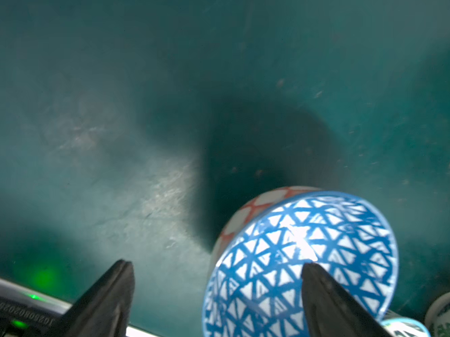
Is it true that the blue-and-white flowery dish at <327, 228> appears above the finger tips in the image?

Yes.

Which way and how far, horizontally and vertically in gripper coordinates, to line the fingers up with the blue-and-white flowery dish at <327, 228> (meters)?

You'd move 0.076 m to the right and 0.030 m down.

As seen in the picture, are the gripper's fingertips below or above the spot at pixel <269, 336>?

In the picture, the gripper's fingertips are above the spot at pixel <269, 336>.

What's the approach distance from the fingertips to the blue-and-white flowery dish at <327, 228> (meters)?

0.055 m from the fingertips.

